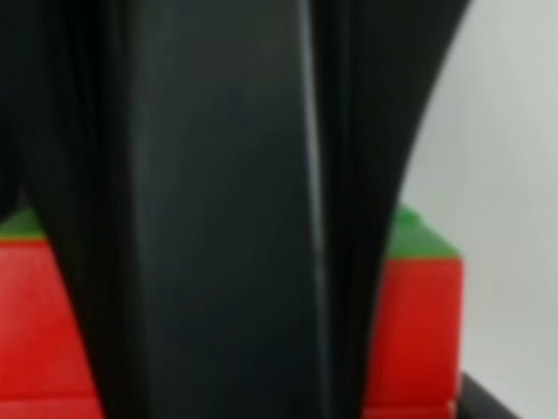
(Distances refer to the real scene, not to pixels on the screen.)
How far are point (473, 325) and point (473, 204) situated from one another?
6.2 centimetres

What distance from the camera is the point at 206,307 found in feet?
0.289

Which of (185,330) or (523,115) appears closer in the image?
(185,330)

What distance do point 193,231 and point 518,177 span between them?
0.352 m

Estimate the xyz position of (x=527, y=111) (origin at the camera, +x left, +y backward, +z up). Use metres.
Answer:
(-0.127, -0.428, 0.050)

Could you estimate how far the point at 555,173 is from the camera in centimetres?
41.3

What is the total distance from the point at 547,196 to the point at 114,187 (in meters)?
0.356

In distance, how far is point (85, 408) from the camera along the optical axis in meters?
0.099

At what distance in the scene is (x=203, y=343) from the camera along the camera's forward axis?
0.295 ft

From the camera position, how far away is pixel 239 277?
8.7 centimetres

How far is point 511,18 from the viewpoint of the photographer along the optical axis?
45.4 cm

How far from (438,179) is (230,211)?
1.122ft

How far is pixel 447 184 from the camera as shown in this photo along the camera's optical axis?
1.363ft

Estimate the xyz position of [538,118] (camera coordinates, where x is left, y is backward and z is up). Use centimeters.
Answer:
(-13.2, -42.6, 4.6)

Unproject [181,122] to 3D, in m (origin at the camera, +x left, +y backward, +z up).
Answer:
(0.010, -0.084, 0.009)

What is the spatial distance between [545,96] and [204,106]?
37.9 centimetres

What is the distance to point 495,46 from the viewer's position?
1.467 ft

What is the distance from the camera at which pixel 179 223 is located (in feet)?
0.280

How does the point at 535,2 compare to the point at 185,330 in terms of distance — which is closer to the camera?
the point at 185,330
